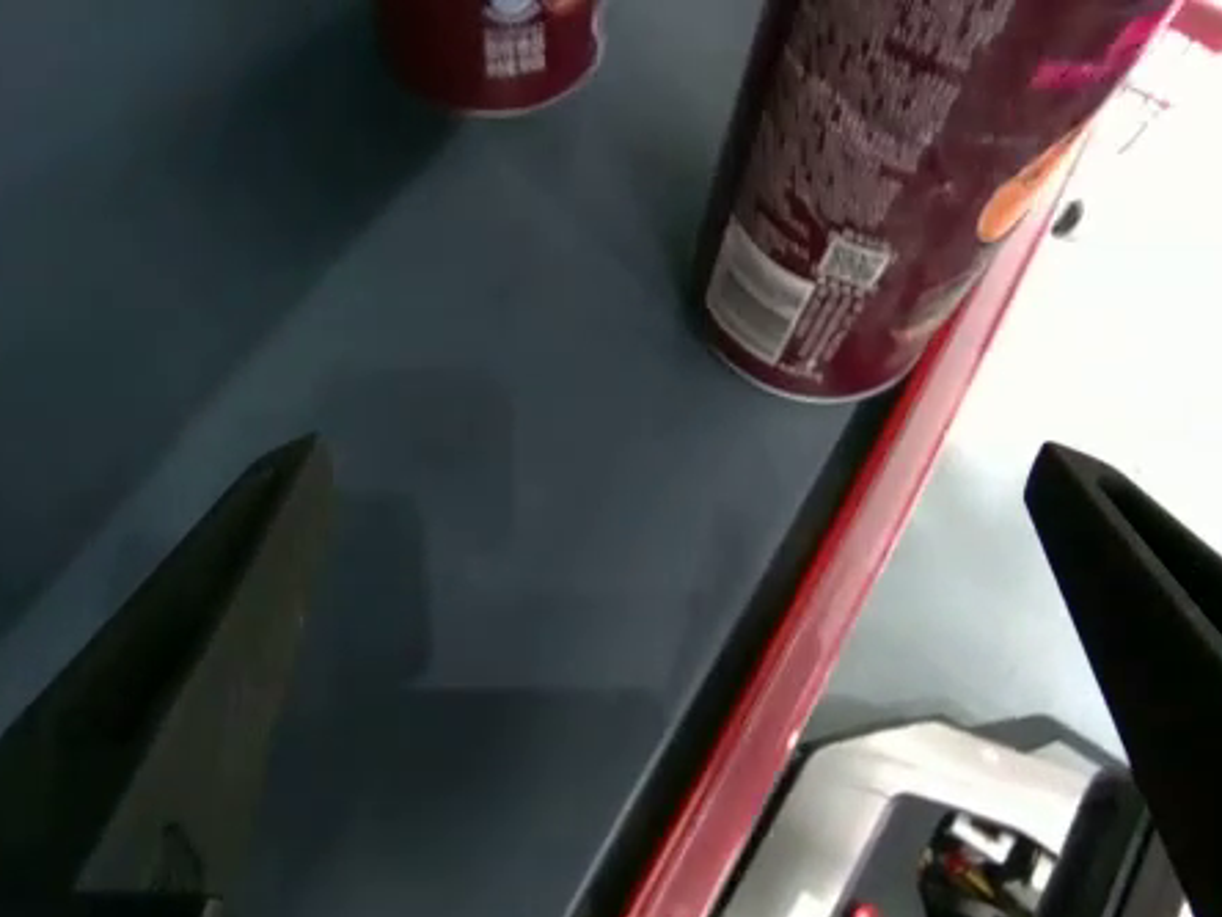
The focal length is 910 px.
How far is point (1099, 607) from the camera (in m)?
0.11
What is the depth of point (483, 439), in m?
0.21
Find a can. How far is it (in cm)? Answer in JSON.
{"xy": [494, 56], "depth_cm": 23.5}
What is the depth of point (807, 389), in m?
0.22
